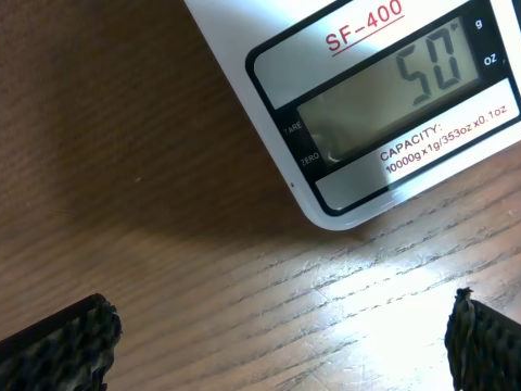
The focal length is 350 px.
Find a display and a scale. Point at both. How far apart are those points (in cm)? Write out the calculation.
Display: pixel (411, 80), depth: about 10.2 cm
Scale: pixel (390, 88), depth: about 10.2 cm
Offset across the image: about 0.7 cm
Depth offset = 10.2 - 10.2 = 0.0 cm
Distance = sqrt(offset across the image^2 + depth offset^2) = sqrt(0.7^2 + 0.0^2) = 0.7 cm
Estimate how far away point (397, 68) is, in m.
0.101
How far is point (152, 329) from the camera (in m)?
0.139
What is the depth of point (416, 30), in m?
0.097
